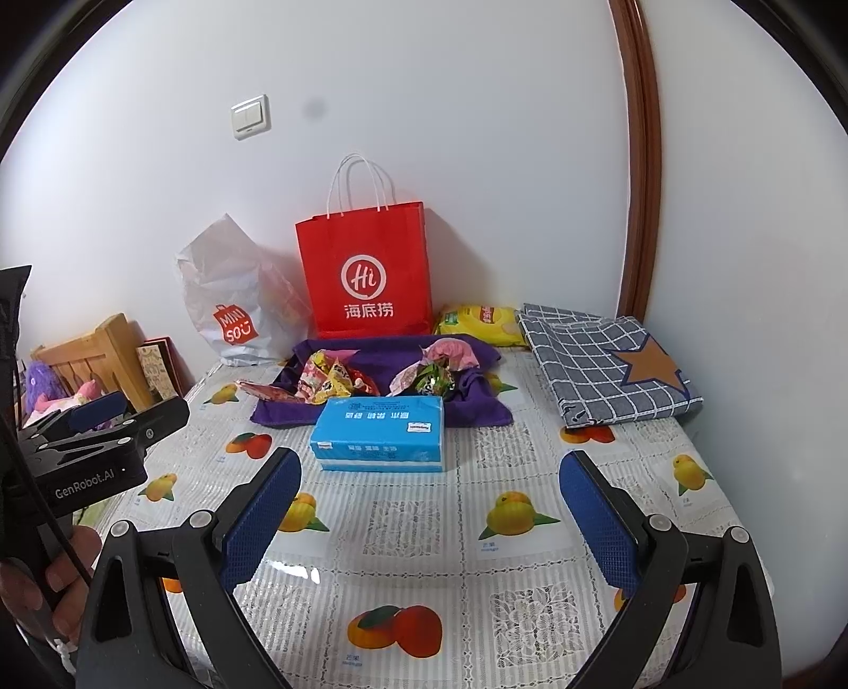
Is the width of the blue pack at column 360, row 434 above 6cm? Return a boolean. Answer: True
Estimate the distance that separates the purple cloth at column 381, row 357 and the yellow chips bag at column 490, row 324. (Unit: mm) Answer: 221
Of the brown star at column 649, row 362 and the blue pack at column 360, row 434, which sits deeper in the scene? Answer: brown star
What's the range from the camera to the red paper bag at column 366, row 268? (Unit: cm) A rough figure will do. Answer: 56
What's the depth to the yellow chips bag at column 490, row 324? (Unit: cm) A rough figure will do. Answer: 63
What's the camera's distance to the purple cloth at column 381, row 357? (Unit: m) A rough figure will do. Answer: 0.61
